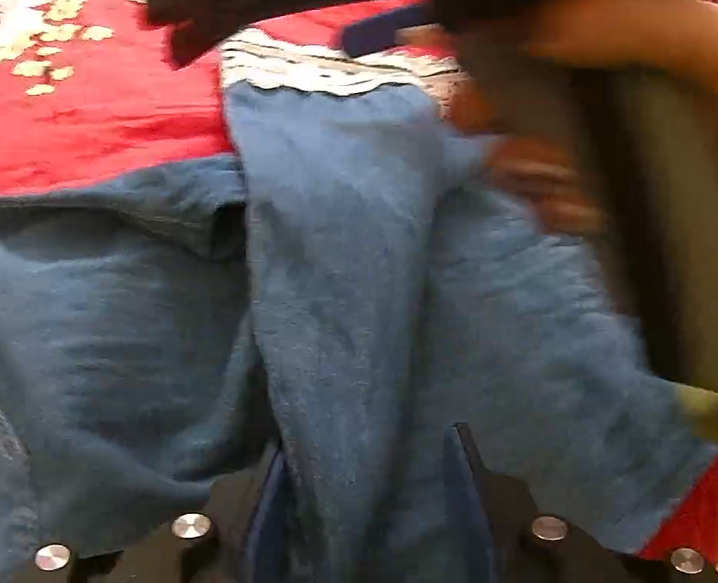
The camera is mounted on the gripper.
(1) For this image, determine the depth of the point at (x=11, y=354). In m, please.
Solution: I'd say 0.103 m.
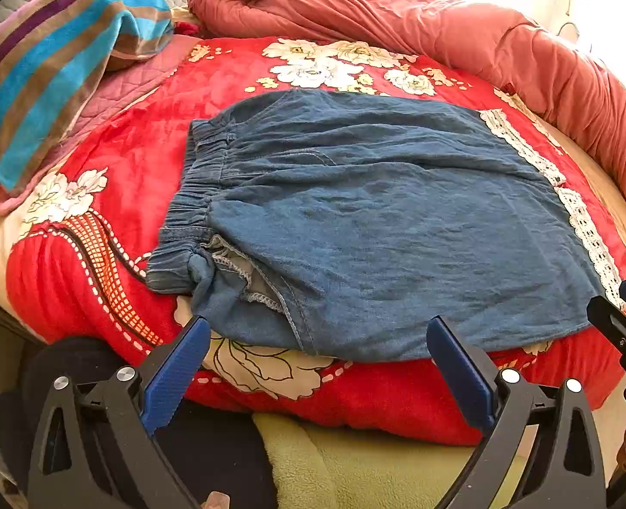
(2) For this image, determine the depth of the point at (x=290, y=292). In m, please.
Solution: I'd say 0.142 m.
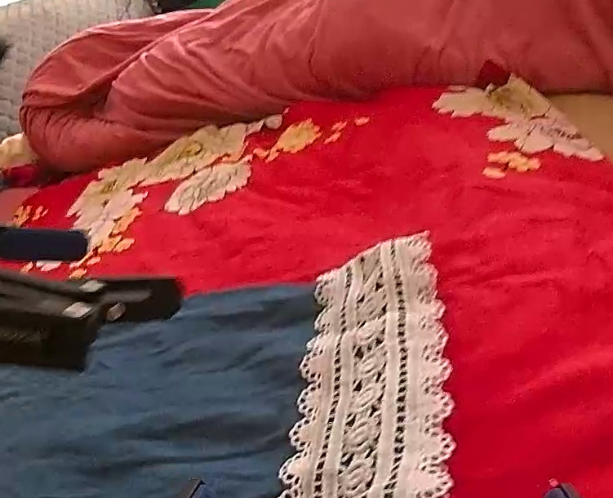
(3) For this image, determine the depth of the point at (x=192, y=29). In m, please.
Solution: I'd say 0.834 m.
